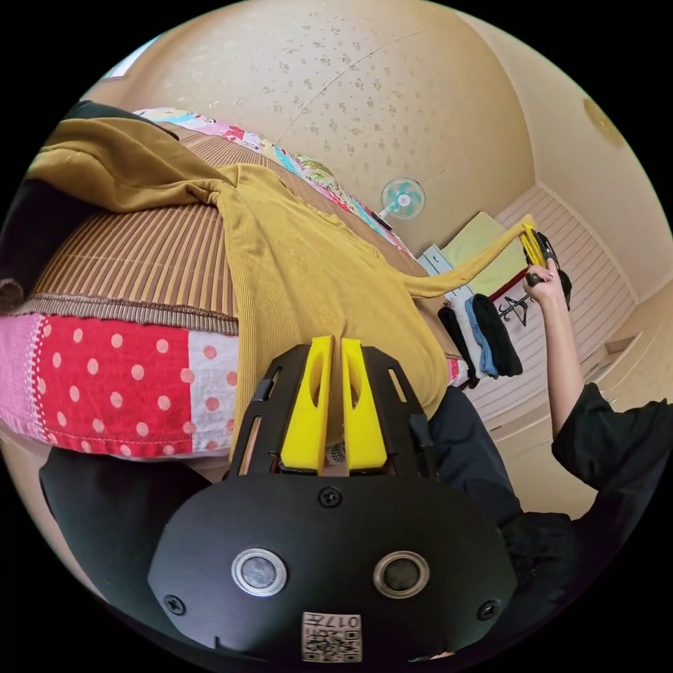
the spot at pixel column 174, row 385 camera distance = 11 cm
the spot at pixel column 465, row 195 depth estimate = 204 cm
Distance (the spot at pixel column 288, row 179, the spot at pixel column 465, row 195) = 292 cm
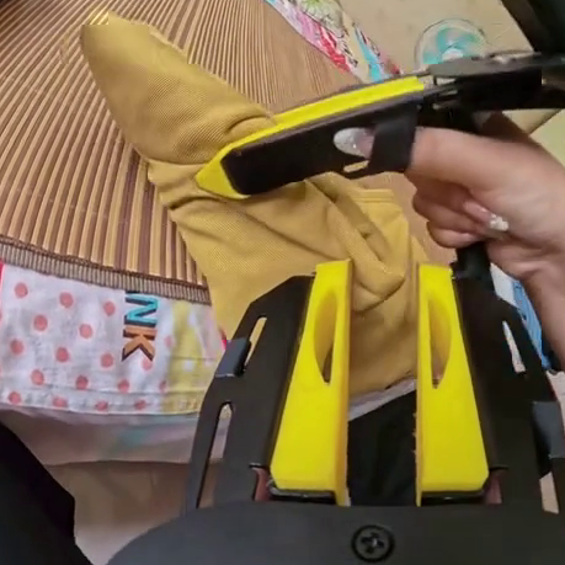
the spot at pixel column 490, row 43 camera distance = 183 cm
the spot at pixel column 133, row 293 depth estimate = 27 cm
Distance (the spot at pixel column 243, row 53, the spot at pixel column 276, row 25) = 36 cm
